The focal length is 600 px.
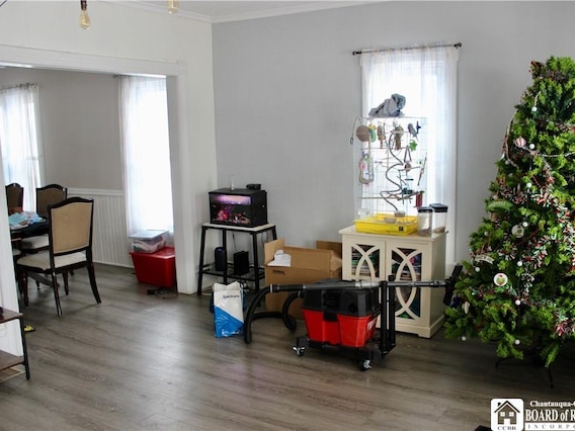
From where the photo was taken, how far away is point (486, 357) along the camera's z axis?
12.6ft

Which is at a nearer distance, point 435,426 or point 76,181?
point 435,426

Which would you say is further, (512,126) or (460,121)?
(460,121)

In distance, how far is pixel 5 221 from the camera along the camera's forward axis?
3933 mm

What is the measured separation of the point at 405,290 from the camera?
14.1 ft

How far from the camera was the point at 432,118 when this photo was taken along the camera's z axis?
4441 mm

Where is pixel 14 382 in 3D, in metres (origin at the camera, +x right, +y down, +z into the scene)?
(-1.67, 1.03, 3.69)

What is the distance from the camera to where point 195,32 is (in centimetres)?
536

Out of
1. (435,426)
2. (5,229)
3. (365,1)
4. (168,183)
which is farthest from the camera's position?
(168,183)

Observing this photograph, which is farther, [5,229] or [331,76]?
[331,76]

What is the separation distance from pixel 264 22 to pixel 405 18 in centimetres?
131

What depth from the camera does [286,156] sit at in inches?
207

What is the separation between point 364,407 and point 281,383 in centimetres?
55

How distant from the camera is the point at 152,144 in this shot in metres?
6.08

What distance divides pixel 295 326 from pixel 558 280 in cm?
192

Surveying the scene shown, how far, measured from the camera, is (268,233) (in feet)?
18.1

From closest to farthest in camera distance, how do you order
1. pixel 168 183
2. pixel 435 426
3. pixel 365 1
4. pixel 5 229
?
pixel 435 426 → pixel 5 229 → pixel 365 1 → pixel 168 183

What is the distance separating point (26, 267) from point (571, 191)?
430cm

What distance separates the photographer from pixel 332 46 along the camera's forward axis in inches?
192

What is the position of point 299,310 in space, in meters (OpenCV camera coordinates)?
(0.09, 0.74, 4.70)

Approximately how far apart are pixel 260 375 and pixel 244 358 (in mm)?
308

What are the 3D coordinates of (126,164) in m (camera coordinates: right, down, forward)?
(-1.69, -0.53, 6.26)

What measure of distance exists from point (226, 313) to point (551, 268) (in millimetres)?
2200
